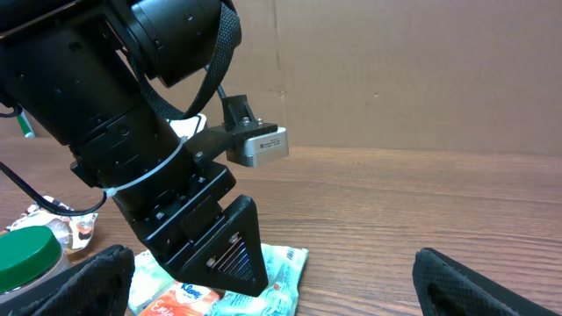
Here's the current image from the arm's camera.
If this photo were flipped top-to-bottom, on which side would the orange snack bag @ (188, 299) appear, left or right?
Left.
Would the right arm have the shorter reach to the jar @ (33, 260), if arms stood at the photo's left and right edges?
No.
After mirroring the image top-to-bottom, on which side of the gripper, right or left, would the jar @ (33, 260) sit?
Left.
